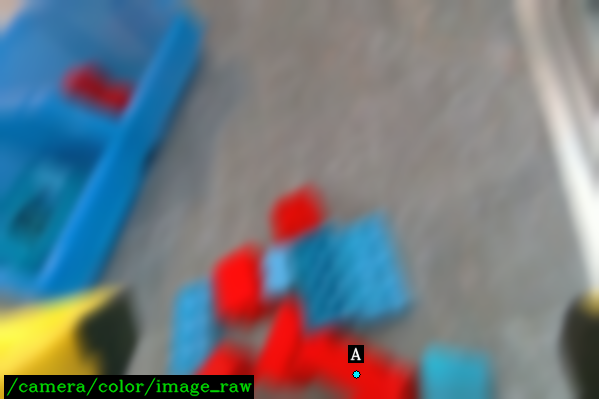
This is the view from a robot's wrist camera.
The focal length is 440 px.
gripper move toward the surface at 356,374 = Right 4 millimeters, then down 140 millimeters, then forward 92 millimeters.
